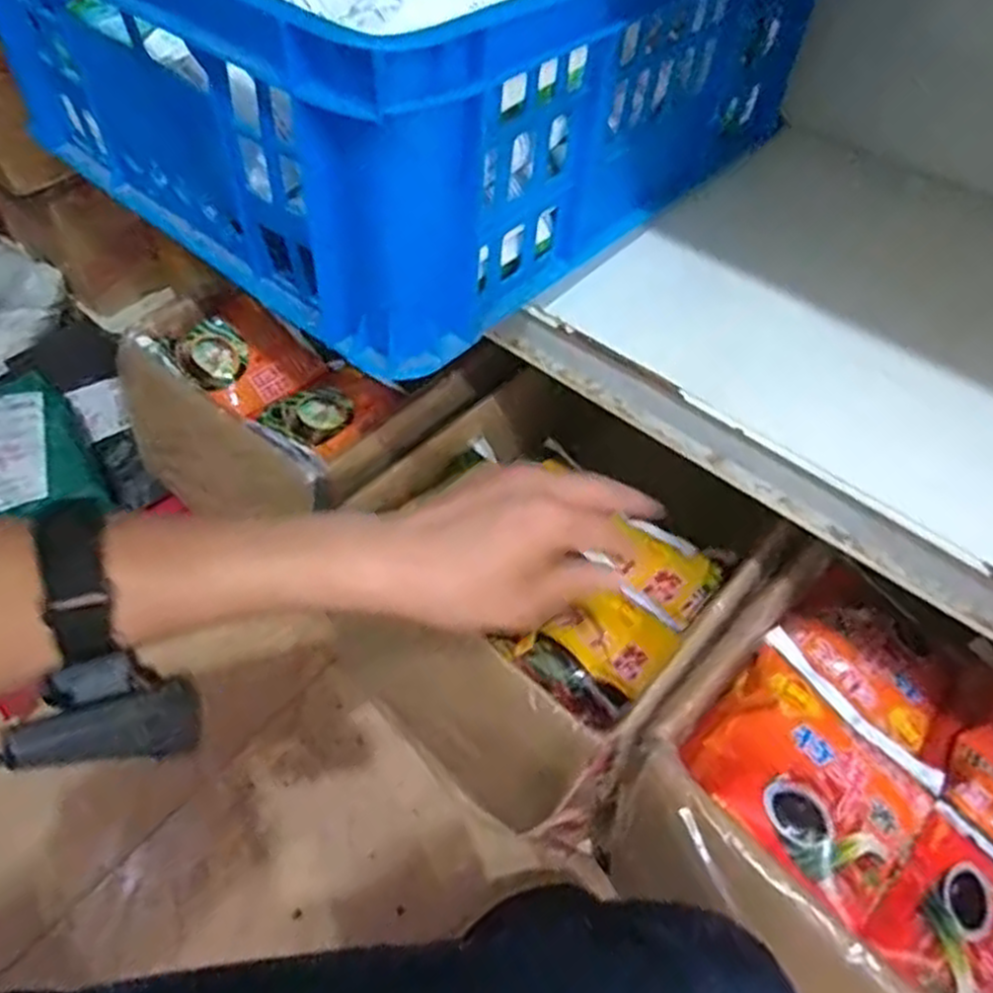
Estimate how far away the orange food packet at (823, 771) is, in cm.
47.5
